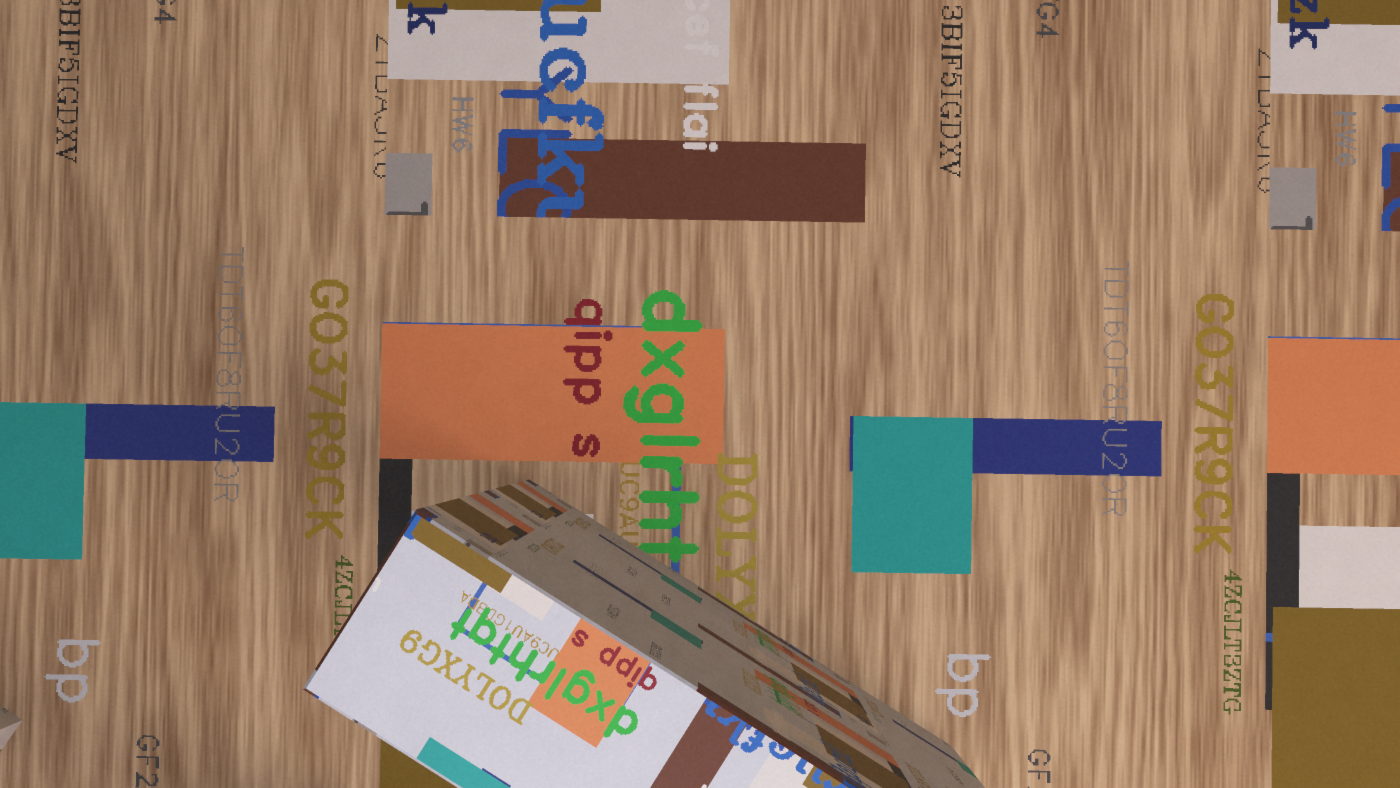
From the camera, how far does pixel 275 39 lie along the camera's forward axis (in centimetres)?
67.8

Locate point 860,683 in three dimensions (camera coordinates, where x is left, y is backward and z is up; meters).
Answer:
(-0.064, -0.672, -0.115)

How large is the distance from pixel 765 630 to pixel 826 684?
0.06 m

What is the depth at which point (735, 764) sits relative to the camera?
400 millimetres

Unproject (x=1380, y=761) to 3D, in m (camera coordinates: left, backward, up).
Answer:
(-0.271, -0.671, -0.146)

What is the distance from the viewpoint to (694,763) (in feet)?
1.31

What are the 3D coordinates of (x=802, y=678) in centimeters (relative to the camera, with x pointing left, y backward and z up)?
(-3.5, -57.0, -9.6)

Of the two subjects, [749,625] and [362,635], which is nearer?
[362,635]

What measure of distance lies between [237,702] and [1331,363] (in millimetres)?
457

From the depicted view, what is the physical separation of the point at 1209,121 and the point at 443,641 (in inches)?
16.47

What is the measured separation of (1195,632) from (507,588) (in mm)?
368

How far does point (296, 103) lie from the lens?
677 mm

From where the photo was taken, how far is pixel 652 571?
0.61m

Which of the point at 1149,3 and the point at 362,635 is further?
the point at 1149,3

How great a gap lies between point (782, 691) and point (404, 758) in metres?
0.23

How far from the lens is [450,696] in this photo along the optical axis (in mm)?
400

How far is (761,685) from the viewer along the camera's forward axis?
482 mm

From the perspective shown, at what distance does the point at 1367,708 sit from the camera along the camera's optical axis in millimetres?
672

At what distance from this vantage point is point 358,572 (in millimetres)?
673

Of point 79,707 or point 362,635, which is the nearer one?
point 362,635

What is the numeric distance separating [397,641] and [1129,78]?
41.3 centimetres
